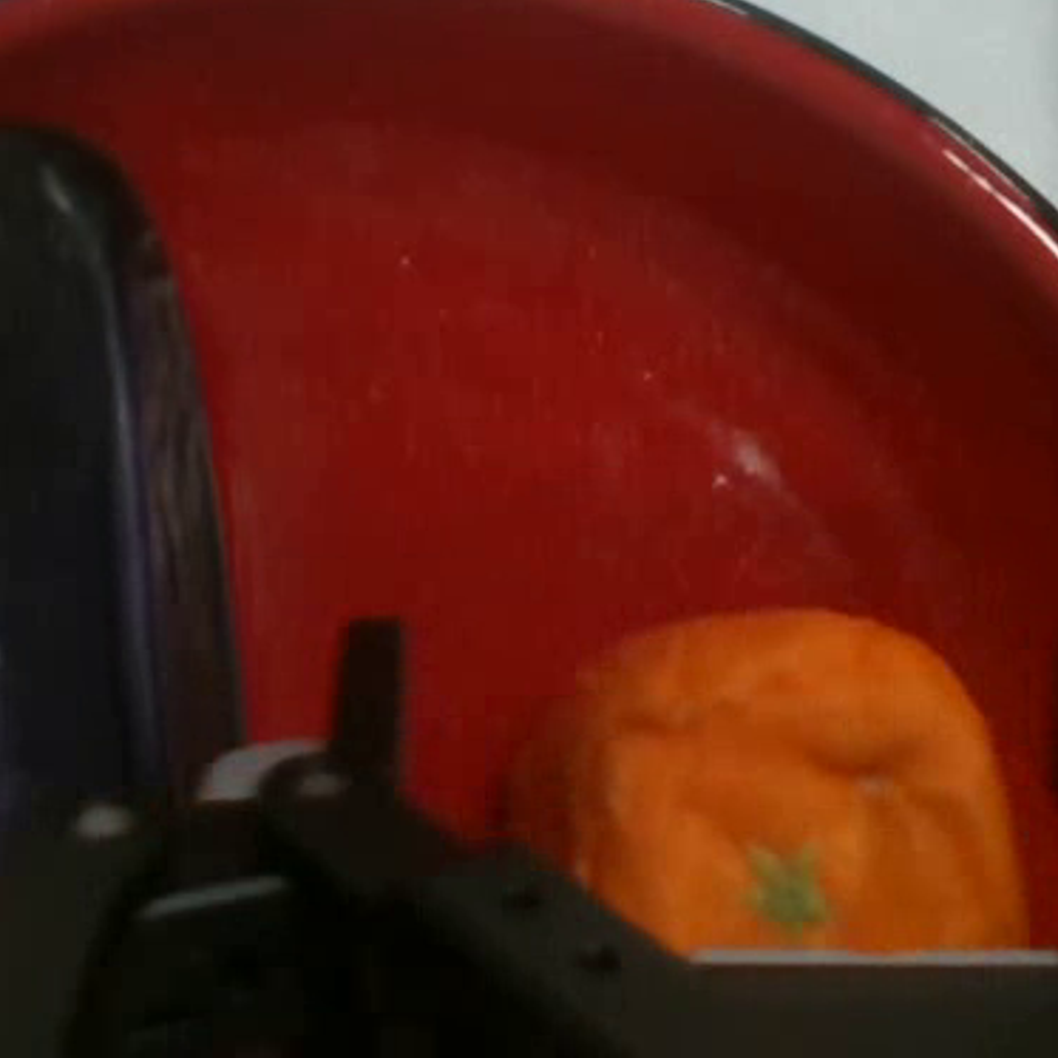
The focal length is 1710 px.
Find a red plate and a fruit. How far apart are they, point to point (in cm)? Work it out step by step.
Red plate: at (667, 265), depth ~ 24.1 cm
Fruit: at (781, 787), depth ~ 20.4 cm
Offset across the image ~ 6.5 cm
Depth offset = 24.1 - 20.4 = 3.7 cm
Total distance = sqrt(offset across the image**2 + depth offset**2) = sqrt(6.5**2 + 3.7**2) = 7.5 cm
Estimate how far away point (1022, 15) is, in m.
0.257
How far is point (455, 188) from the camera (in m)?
0.247
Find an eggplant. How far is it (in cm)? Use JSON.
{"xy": [46, 520], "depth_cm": 22.0}
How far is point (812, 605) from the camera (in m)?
0.237
